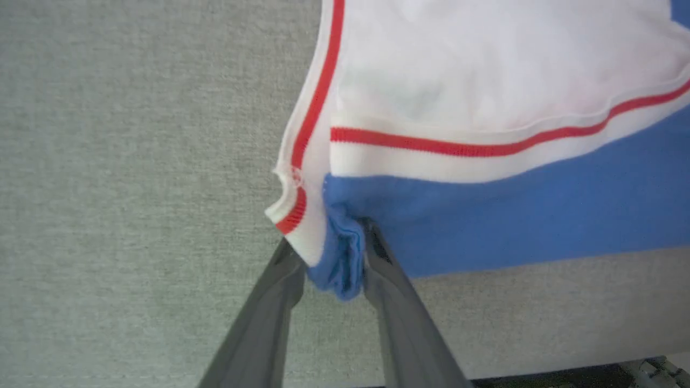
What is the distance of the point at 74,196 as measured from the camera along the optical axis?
9.2 cm

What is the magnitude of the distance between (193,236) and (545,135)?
148mm

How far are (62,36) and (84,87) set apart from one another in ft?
0.076

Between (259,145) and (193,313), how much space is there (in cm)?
6.9

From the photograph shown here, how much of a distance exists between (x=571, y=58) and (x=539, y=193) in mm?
61

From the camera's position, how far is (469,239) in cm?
11.2

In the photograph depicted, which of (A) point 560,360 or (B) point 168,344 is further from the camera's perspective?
(A) point 560,360

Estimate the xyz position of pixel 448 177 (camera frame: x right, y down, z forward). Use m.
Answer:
(0.041, -0.011, 0.105)

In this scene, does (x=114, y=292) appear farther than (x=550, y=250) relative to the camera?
No

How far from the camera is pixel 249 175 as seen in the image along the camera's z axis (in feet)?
0.320

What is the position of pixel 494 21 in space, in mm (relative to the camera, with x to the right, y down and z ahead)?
(63, -77, 107)

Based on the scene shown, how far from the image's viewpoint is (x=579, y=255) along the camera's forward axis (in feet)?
0.387

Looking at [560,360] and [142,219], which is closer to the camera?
[142,219]

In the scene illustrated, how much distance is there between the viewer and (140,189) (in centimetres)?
9.4

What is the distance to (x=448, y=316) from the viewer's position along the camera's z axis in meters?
0.113

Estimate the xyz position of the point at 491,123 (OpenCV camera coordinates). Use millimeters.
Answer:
(61, -34, 108)

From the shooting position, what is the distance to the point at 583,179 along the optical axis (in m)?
0.114

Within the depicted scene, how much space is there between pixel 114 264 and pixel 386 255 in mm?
100

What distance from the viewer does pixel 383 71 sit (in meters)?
0.102

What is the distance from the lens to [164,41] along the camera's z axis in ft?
0.311

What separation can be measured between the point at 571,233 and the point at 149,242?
0.176m
